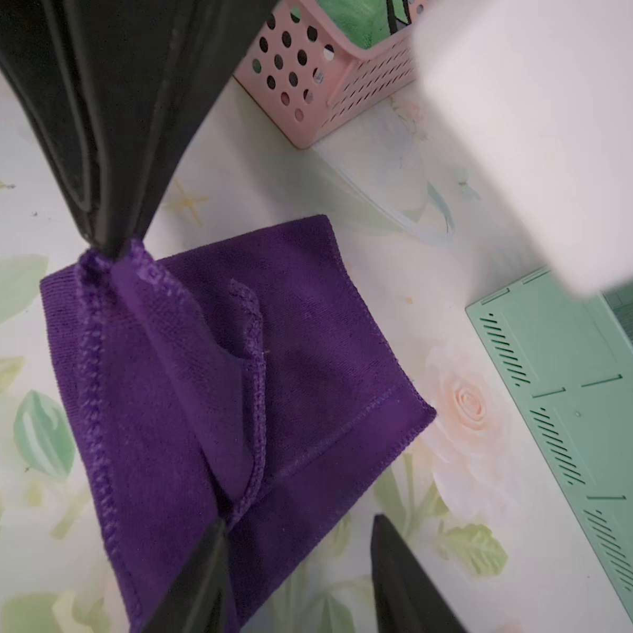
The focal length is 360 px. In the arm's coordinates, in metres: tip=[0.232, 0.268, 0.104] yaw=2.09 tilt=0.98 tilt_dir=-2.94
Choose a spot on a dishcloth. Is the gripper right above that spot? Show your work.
Dishcloth: pixel (315, 356)
Going straight down, the gripper lands at: (209, 518)
Gap right in the picture ≈ 0.057 m
Gap up in the picture ≈ 0.085 m
Picture right, in the arm's axes = (cos(yaw), sin(yaw)) = (cos(2.09), sin(2.09)) = (-0.496, 0.868)
Picture up, in the arm's axes = (-sin(yaw), cos(yaw)) = (-0.868, -0.496)
Move = gap right × picture right + gap up × picture up = 0.057 × (-0.496, 0.868) + 0.085 × (-0.868, -0.496) = (-0.102, 0.007) m
Target = tip + move = (0.232, 0.268) + (-0.102, 0.007) = (0.130, 0.275) m
Distance to move = √((-0.102)² + 0.007²) = 0.102 m
Lined up (within 0.02 m)? 0.102 ≥ 0.02, so no
